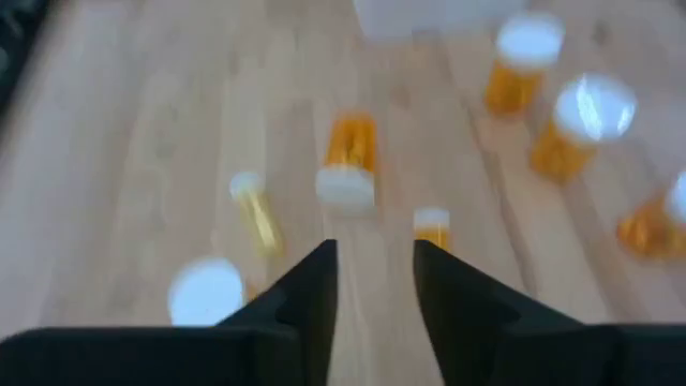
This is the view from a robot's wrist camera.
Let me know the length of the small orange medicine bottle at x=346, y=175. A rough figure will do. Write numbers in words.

eight centimetres

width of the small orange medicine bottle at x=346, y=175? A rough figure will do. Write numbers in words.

four centimetres

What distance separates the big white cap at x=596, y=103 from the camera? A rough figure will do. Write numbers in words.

twenty-two centimetres

